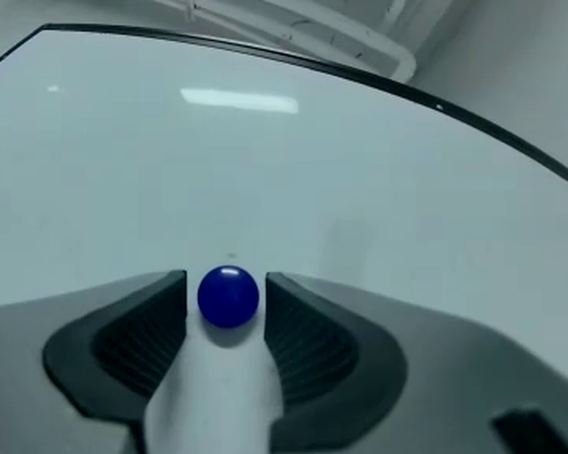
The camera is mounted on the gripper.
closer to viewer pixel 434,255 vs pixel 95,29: Pixel 434,255.
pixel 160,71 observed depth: 167 millimetres.
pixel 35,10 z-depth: 820 millimetres.
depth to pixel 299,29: 1119 millimetres.
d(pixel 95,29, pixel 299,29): 1336 millimetres.
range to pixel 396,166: 163 millimetres.
